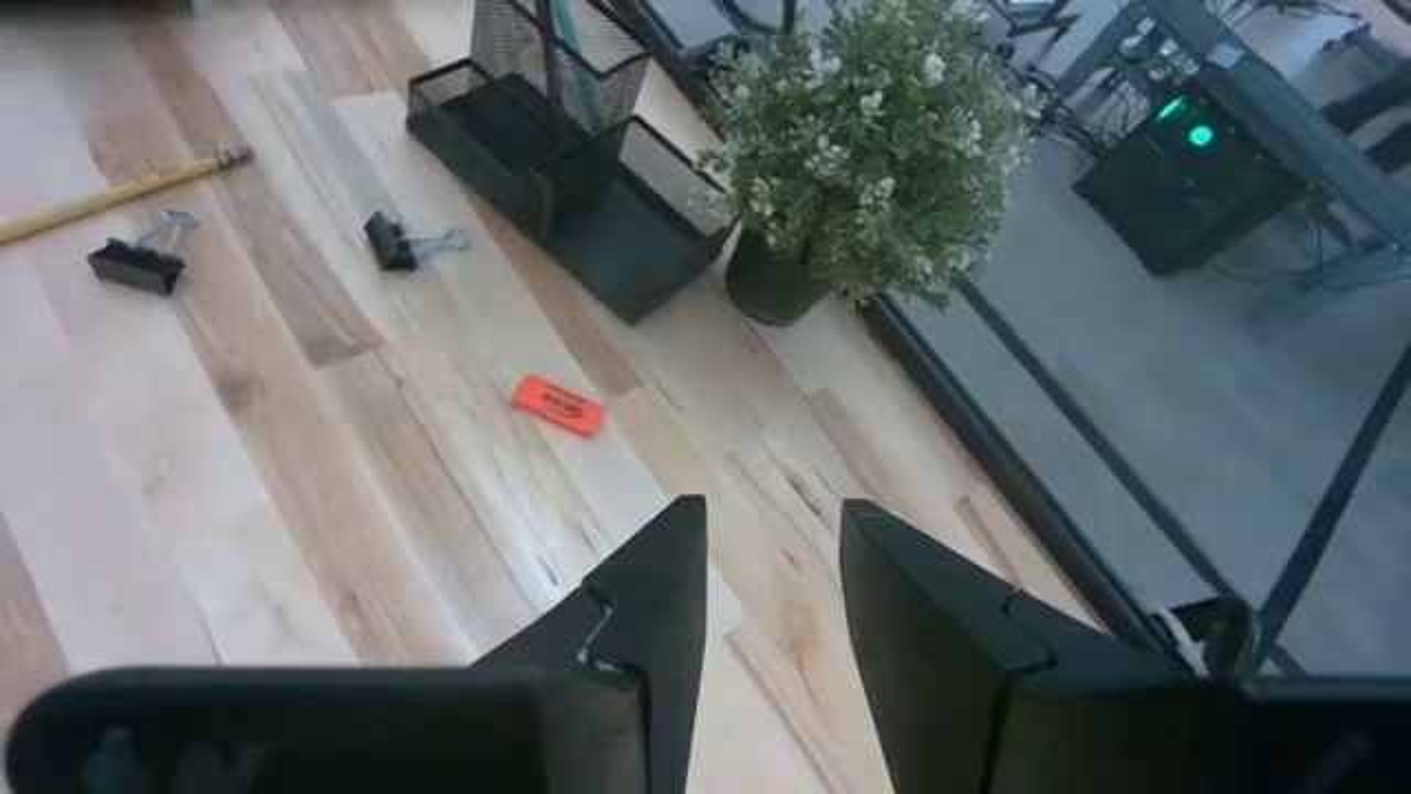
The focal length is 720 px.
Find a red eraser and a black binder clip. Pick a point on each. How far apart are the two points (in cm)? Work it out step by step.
Red eraser: pixel (541, 398), depth ~ 41.0 cm
Black binder clip: pixel (139, 263), depth ~ 35.5 cm
Offset across the image ~ 20.1 cm
Depth offset = 41.0 - 35.5 = 5.5 cm
Distance = sqrt(offset across the image**2 + depth offset**2) = sqrt(20.1**2 + 5.5**2) = 20.8 cm
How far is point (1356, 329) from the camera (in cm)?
292.8
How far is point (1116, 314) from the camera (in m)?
2.316
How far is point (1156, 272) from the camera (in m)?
2.526
